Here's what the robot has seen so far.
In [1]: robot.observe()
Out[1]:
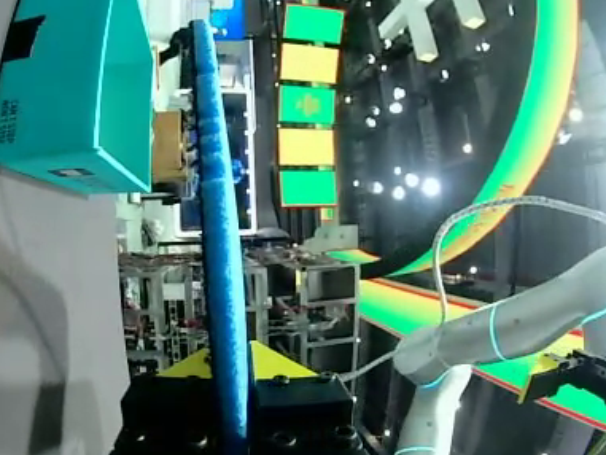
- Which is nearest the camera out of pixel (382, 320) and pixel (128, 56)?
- pixel (128, 56)
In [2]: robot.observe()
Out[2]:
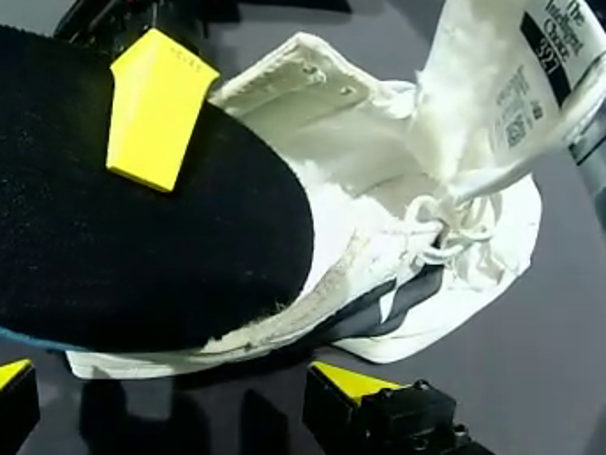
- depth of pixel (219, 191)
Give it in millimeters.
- about 112 millimeters
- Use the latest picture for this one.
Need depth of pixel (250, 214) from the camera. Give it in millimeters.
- about 123 millimeters
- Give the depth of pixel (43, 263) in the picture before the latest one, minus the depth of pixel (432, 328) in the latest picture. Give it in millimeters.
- 213 millimeters
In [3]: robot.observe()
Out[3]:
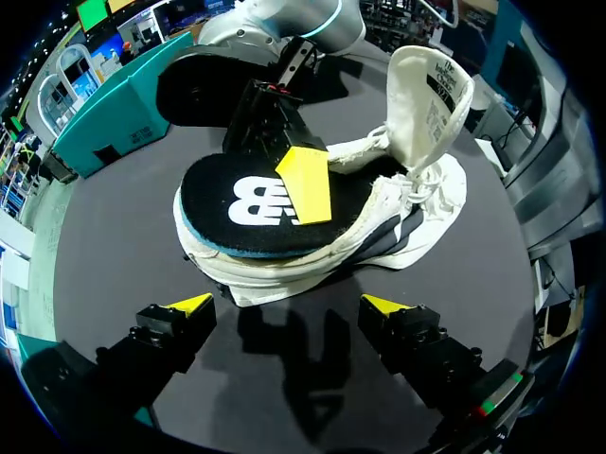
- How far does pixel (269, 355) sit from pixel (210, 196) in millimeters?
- about 150 millimeters
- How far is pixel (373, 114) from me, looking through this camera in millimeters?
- about 275 millimeters
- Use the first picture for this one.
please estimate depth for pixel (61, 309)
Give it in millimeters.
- about 435 millimeters
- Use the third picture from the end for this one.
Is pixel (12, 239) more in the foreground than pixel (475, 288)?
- yep
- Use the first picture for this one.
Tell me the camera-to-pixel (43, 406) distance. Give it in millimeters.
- about 313 millimeters
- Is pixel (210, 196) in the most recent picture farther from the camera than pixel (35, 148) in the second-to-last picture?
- yep
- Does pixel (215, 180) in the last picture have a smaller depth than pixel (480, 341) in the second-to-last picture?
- yep
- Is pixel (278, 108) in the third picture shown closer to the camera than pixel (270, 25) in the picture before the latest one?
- yep
